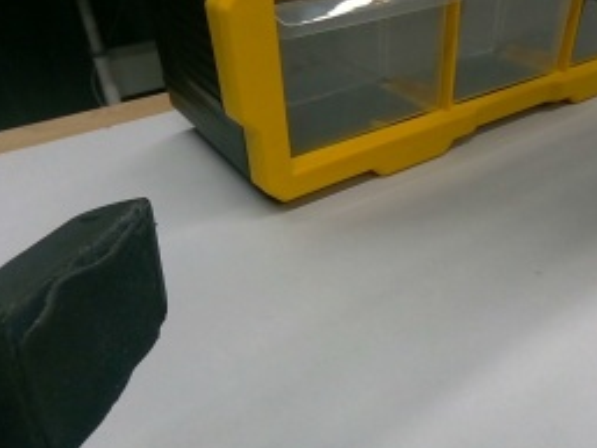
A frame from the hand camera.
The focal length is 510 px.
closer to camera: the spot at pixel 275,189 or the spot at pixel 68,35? the spot at pixel 275,189
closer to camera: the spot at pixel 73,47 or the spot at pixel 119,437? the spot at pixel 119,437
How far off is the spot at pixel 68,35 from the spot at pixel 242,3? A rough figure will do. 128 cm
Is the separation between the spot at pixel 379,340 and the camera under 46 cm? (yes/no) yes
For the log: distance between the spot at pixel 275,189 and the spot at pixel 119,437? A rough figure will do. 14 cm
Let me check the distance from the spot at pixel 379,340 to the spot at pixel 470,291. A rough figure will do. 5 cm
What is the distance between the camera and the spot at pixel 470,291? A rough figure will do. 22 cm
